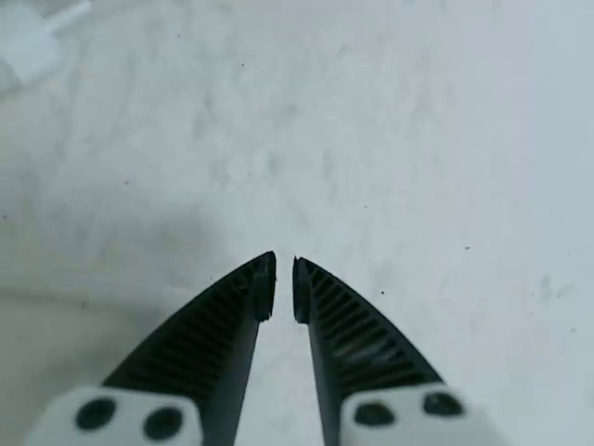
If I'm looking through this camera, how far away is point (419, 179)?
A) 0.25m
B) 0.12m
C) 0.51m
A
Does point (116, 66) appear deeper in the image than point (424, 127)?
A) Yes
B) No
B
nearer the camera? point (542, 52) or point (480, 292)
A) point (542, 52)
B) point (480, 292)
B
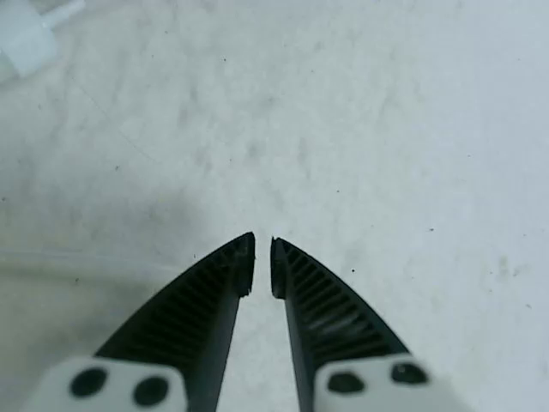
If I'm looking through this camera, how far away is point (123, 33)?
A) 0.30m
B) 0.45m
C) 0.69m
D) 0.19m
D
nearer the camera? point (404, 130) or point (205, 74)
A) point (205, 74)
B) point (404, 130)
A
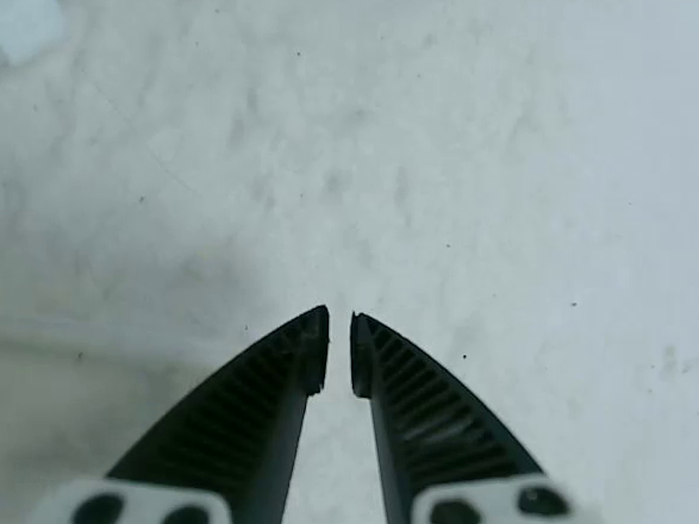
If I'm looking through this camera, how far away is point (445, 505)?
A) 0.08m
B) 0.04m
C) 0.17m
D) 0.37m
A
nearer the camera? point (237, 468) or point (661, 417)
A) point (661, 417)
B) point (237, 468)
B
